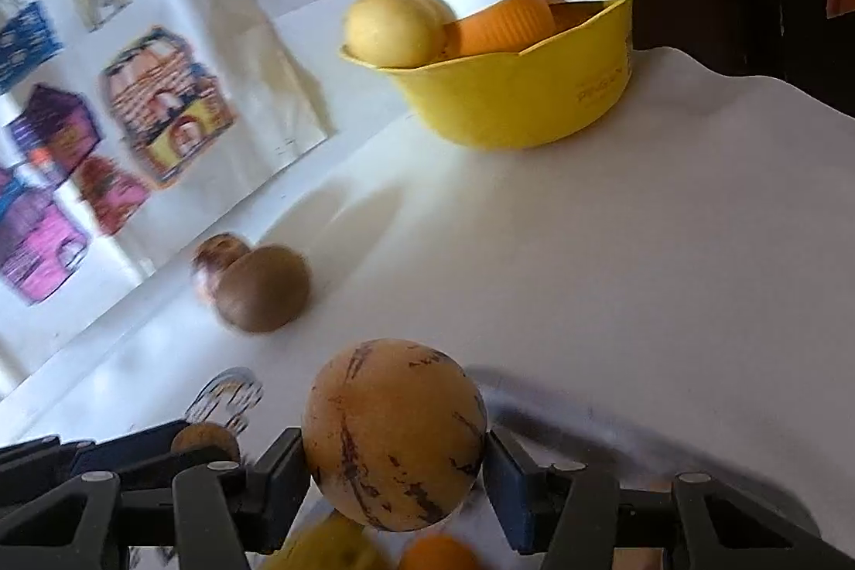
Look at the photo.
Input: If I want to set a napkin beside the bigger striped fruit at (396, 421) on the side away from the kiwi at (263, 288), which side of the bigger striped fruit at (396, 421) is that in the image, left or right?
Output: Right
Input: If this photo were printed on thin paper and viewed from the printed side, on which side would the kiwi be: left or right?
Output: Left
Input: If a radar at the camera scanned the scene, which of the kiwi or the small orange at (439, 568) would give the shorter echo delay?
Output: The small orange
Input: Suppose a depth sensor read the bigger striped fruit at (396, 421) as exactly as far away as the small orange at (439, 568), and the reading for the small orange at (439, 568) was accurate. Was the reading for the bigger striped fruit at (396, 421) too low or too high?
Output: Too high
